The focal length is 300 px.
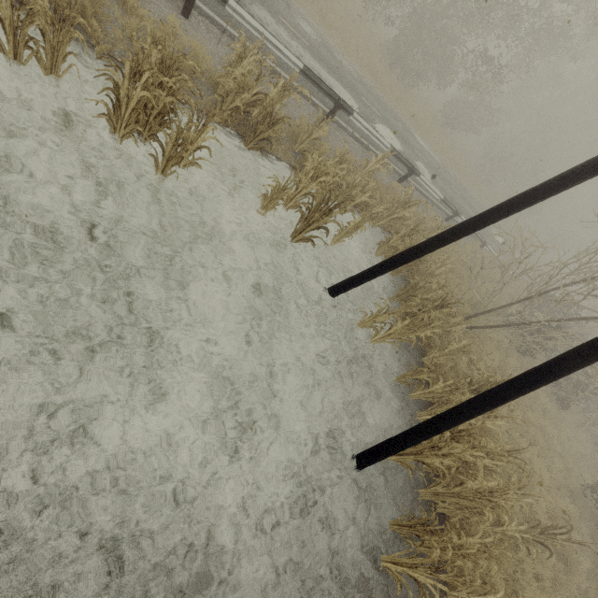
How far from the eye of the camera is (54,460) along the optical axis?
330 centimetres

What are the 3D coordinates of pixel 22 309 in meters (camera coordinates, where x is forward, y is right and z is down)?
(3.65, -3.37, 0.13)

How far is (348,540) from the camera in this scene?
5.18 meters

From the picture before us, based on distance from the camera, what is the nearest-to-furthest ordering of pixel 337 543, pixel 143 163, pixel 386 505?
1. pixel 337 543
2. pixel 143 163
3. pixel 386 505

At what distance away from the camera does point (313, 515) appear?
195 inches

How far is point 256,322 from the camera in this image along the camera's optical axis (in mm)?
5828

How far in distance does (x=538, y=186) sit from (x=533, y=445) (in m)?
12.3

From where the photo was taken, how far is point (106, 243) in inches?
182

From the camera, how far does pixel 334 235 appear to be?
8953 mm

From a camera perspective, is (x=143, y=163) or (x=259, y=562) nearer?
(x=259, y=562)

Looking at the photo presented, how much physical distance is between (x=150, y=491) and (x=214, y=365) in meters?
1.82

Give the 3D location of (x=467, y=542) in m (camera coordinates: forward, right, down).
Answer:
(5.64, 3.18, 4.59)

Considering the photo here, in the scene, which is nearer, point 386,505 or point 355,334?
point 386,505

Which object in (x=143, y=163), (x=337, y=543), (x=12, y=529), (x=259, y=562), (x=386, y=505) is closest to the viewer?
(x=12, y=529)

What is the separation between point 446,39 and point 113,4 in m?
24.1

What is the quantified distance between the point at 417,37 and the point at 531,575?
94.7 feet

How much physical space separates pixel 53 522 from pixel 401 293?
28.6 feet

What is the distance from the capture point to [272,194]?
260 inches

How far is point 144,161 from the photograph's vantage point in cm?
568

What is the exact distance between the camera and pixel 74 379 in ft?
12.1

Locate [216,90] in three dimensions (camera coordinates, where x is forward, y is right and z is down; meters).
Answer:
(7.32, -2.03, -5.12)

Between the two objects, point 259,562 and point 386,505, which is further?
point 386,505

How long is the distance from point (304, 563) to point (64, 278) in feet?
17.8
